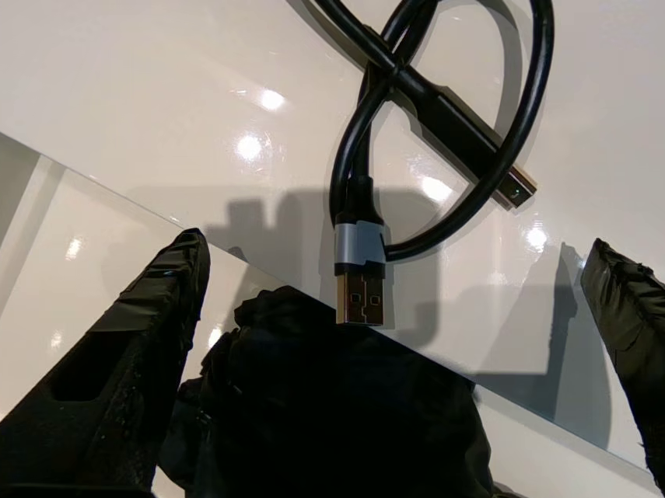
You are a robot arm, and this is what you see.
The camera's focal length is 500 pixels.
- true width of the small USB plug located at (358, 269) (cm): 1.2
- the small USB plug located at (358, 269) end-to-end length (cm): 2.5
